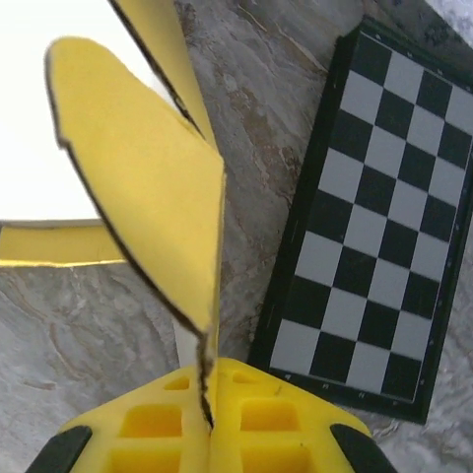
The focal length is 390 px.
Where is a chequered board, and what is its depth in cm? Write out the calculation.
Location: (365, 300)
Opposite edges: (344, 391), (435, 68)
Size in pixels = sqrt((435 - 344)^2 + (391 - 68)^2) = 336 px
Real size ≈ 33.1 cm
Depth = focal length * real size / size in pixels = 390 * 33.1 / 336 = 38.4 cm
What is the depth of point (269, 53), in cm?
37.8
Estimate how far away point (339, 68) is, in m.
0.374
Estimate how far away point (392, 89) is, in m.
0.370
